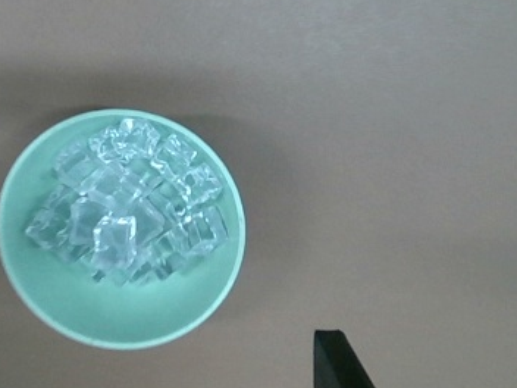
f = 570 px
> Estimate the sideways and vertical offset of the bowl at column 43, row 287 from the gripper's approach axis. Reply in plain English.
The alignment correction needed for the bowl at column 43, row 287 in the gripper frame is 69 mm to the left and 46 mm down.
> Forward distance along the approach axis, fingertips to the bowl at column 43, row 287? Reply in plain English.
The forward distance from the fingertips along the tool axis to the bowl at column 43, row 287 is 159 mm.
